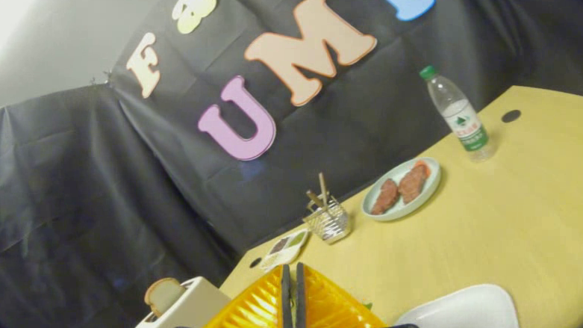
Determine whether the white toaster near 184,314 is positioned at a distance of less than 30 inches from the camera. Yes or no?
yes
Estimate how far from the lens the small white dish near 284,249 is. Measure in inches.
26.7 inches
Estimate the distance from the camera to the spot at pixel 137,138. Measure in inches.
42.1 inches
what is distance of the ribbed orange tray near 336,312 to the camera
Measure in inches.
3.4 inches
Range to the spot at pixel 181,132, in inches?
41.5 inches
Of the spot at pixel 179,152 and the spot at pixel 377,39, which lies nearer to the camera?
the spot at pixel 377,39
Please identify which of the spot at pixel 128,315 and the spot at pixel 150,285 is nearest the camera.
the spot at pixel 128,315
